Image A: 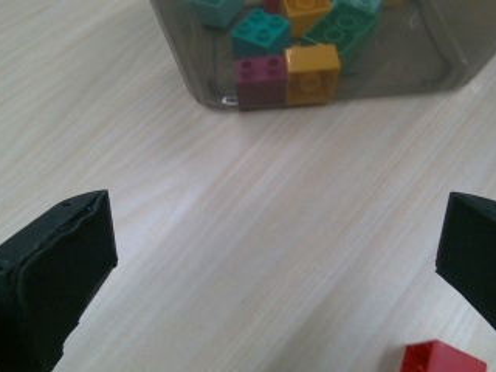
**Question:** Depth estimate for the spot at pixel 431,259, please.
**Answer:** 17.7 cm

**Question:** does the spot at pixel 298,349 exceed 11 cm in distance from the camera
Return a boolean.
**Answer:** True

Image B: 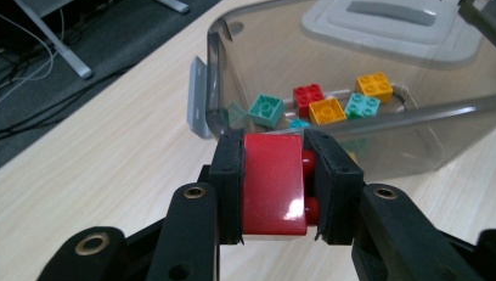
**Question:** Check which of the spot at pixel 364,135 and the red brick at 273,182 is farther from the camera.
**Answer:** The spot at pixel 364,135

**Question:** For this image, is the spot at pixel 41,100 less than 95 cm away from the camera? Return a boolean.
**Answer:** False

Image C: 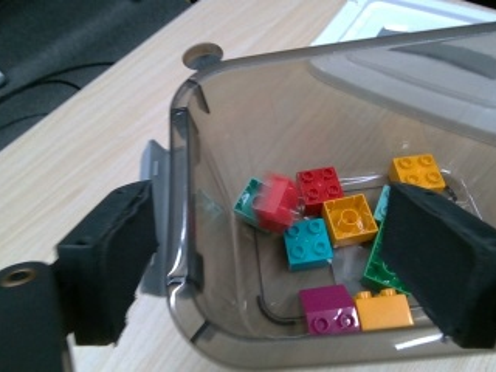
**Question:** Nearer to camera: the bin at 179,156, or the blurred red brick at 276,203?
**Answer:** The bin

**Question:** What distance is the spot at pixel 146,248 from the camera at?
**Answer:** 8.8 cm

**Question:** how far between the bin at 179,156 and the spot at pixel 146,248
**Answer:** 9.3 cm

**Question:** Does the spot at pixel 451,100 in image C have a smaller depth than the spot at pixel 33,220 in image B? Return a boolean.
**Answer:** True

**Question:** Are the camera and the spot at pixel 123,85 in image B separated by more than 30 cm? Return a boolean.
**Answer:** True

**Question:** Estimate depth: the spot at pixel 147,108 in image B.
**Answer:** 38.7 cm

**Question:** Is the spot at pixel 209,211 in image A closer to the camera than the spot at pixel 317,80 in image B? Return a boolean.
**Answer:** True

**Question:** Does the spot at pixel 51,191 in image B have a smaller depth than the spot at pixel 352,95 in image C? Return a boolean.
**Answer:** False

